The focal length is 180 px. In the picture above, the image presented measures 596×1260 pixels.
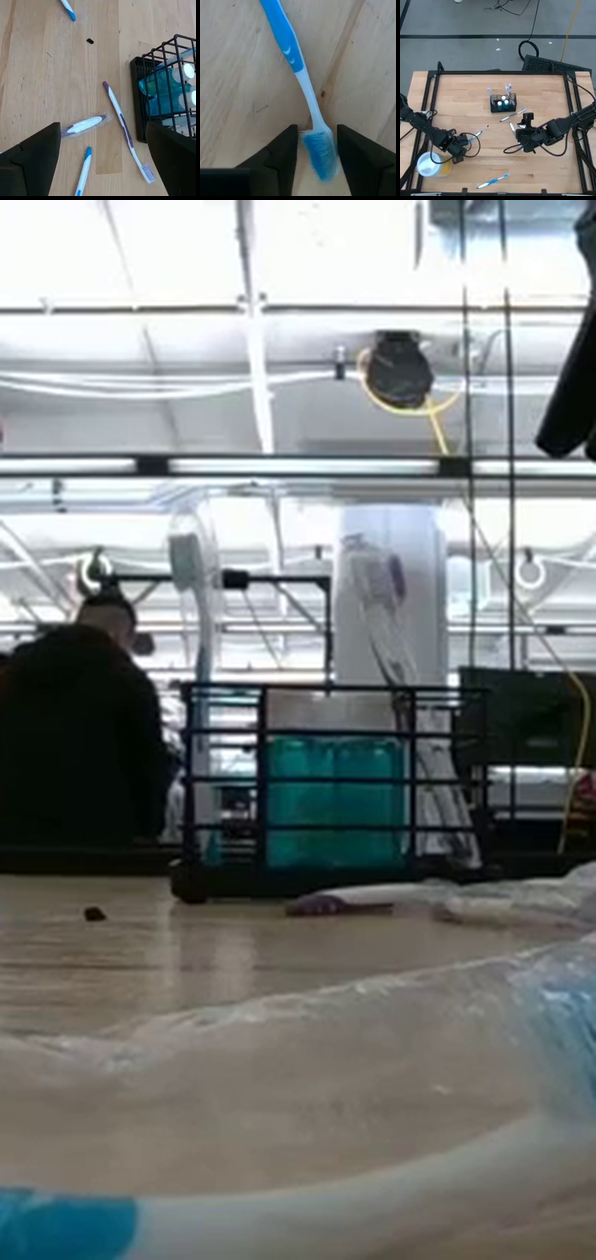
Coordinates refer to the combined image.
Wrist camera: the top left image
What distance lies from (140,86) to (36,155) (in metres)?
0.278

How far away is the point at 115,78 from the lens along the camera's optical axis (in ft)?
1.040

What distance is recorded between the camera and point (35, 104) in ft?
0.791

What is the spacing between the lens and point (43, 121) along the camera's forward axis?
24.1 centimetres

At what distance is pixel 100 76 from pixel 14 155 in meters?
0.250

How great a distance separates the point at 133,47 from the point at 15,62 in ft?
0.732

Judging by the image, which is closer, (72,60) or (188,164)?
(188,164)

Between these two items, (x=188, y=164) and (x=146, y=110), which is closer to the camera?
(x=188, y=164)

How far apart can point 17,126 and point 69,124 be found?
0.239 ft

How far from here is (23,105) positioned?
9.15 inches

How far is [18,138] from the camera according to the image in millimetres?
221

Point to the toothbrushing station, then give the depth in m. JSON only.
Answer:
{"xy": [183, 86], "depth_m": 0.238}

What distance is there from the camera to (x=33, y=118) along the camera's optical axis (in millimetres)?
236

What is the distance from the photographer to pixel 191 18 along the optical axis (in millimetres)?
478

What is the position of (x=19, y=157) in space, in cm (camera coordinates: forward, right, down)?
(6.1, -2.8, 2.1)

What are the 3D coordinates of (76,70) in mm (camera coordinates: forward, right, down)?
(283, -34, -45)

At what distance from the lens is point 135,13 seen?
1.239 ft
